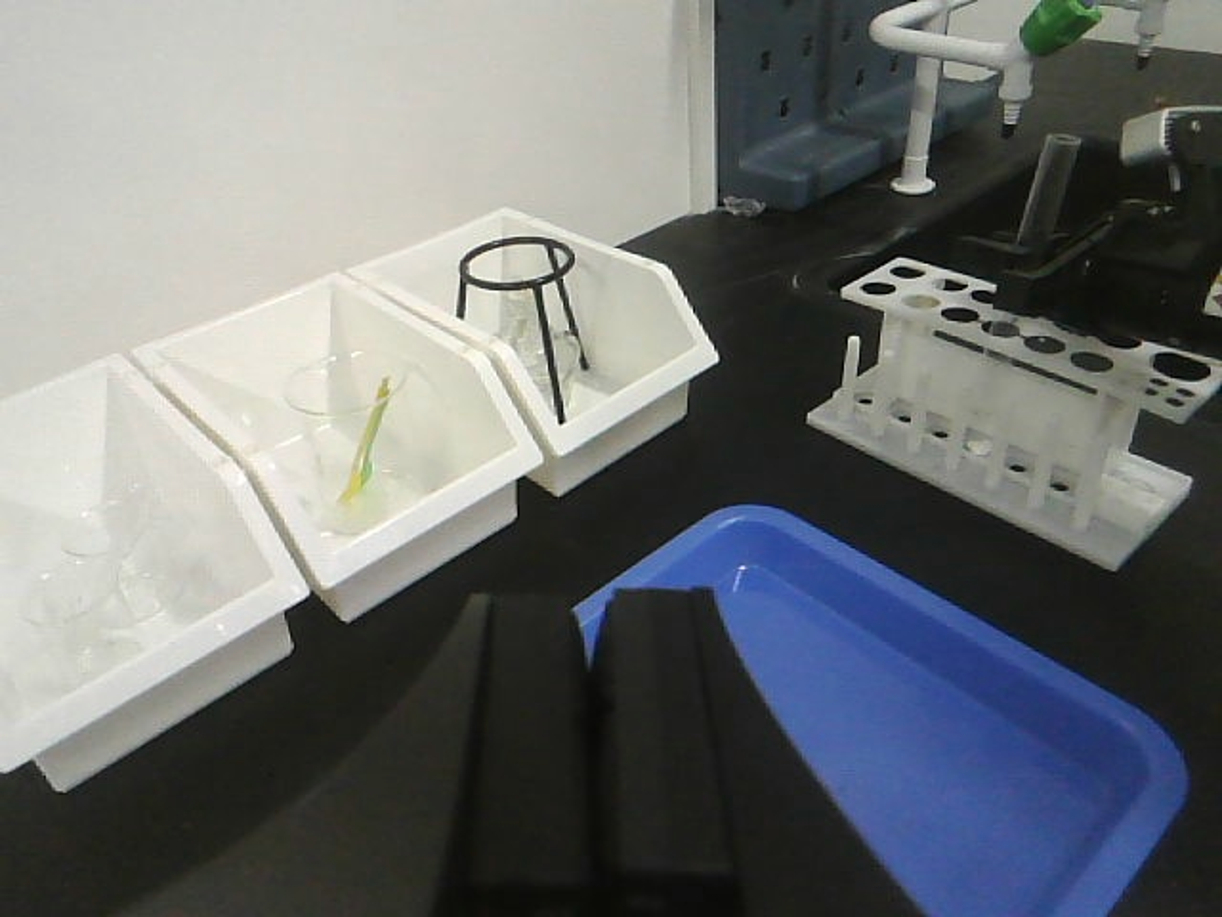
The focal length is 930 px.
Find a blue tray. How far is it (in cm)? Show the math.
Location: (1012, 791)
Edge pixels: (652, 554), (1129, 877)
Size in pixels = √((1129 - 652)² + (877 - 554)²) = 576 px
Actual size ≈ 26.2 cm
Distance from the camera = focal length · actual size / size in pixels = 930 · 26.2 / 576 = 42.3 cm
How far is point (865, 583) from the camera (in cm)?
51.2
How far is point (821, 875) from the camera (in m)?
0.071
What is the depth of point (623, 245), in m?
0.972
